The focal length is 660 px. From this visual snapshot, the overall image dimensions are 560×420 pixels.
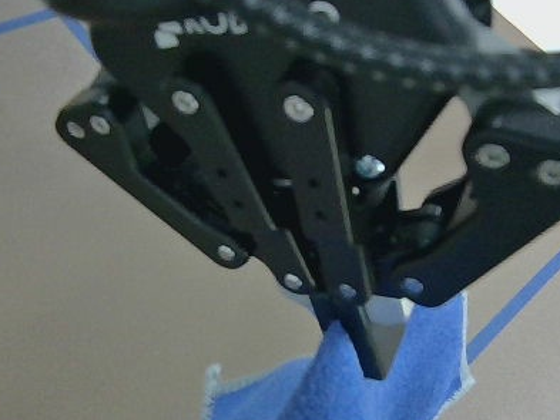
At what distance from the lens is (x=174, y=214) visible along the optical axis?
0.164 meters

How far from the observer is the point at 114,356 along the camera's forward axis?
391 millimetres

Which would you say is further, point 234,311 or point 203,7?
point 234,311

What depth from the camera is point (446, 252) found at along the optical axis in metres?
0.137

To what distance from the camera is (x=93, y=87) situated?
143mm

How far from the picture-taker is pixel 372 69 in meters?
0.101

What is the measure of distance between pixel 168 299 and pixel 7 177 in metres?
0.133

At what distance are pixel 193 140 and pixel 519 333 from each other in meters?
0.398

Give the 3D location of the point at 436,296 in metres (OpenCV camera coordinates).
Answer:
(0.037, 0.020, 0.152)

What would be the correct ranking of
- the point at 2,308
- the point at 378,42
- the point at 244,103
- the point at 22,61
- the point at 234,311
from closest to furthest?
the point at 378,42
the point at 244,103
the point at 2,308
the point at 234,311
the point at 22,61

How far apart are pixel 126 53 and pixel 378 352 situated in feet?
0.361

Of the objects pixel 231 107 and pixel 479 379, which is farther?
pixel 479 379

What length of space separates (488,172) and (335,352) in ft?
0.278

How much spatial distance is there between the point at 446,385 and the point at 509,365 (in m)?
0.248

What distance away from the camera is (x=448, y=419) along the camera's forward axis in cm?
41.9

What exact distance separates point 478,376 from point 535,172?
36.5 cm

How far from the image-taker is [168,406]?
1.255 ft

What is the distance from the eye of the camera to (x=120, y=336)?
39.8cm

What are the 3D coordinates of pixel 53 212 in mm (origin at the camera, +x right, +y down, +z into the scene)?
(-145, 2, 432)

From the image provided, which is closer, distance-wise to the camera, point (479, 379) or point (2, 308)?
point (2, 308)

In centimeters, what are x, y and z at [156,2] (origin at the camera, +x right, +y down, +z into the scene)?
(-1.9, -3.2, 10.4)

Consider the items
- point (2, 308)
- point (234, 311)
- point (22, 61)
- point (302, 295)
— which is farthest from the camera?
point (22, 61)

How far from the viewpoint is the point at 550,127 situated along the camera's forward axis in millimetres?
105
